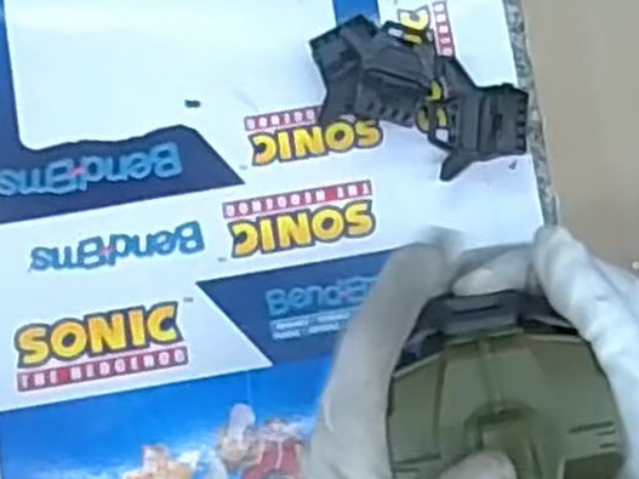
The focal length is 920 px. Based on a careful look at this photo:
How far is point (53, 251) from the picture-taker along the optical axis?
55.2cm

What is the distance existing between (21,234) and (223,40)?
0.16 meters

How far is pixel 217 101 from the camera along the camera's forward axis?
1.817ft

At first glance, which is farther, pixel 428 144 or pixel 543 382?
pixel 428 144

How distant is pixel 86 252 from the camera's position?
550 mm

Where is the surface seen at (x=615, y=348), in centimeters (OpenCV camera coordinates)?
(10.2, 3.8, 31.0)

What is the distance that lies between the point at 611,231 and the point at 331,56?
0.19 meters

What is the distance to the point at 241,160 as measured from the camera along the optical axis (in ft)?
1.79

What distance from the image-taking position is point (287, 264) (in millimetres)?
537

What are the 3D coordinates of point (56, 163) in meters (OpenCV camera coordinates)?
(-0.152, -0.044, 0.559)

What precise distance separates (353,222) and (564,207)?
0.12m

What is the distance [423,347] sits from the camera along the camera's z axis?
0.33 metres

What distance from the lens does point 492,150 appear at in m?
0.52

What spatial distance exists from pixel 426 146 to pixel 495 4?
0.10 m

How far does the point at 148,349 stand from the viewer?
53.9 cm

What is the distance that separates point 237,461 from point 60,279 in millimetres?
147

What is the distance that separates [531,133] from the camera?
1.735ft

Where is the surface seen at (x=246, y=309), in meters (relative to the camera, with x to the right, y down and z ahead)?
(-0.041, 0.040, 0.536)

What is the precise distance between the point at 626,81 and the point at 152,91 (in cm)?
27.9
